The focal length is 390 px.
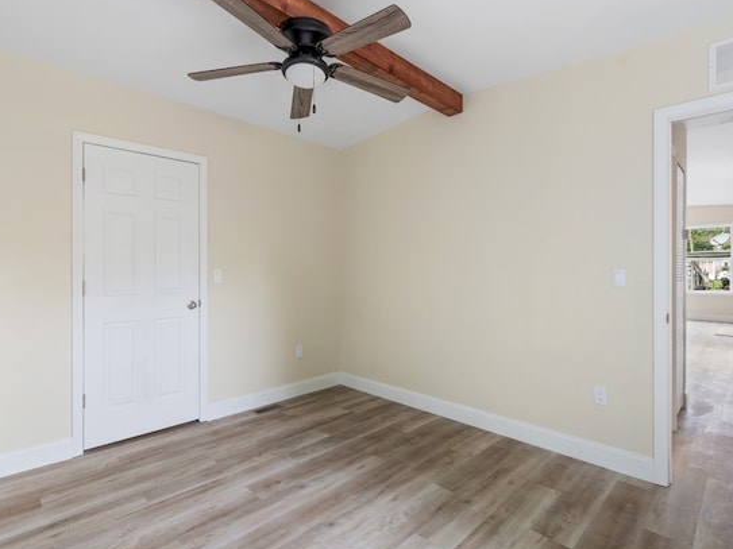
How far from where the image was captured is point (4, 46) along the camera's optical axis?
229cm

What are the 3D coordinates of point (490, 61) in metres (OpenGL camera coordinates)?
(0.88, 1.53, -2.85)

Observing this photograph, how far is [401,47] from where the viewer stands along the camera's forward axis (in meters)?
2.65

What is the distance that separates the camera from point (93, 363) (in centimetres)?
273

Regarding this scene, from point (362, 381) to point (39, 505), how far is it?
9.12 ft

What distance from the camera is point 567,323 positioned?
9.45 ft

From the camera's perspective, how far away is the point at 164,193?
10.0 feet

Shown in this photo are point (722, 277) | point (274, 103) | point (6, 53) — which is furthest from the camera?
point (722, 277)

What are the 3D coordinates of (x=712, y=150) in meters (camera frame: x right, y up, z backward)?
(4.13, 1.49, -4.95)

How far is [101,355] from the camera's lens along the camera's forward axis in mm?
2770

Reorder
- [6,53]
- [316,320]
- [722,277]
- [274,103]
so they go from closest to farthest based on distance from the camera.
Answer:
[6,53], [274,103], [316,320], [722,277]

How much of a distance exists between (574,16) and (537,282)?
66.9 inches

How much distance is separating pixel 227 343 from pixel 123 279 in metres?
1.03

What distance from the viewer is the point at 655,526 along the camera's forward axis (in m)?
2.07

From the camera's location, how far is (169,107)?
306cm

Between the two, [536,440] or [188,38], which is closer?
[188,38]

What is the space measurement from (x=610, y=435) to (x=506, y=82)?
264cm

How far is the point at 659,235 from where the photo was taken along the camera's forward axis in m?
2.49

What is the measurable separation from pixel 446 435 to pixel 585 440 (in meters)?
0.95

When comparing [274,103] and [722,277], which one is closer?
[274,103]

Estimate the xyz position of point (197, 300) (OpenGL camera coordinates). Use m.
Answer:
(-1.45, -0.22, -3.28)

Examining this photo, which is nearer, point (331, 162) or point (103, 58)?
point (103, 58)

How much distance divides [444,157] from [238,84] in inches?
71.8
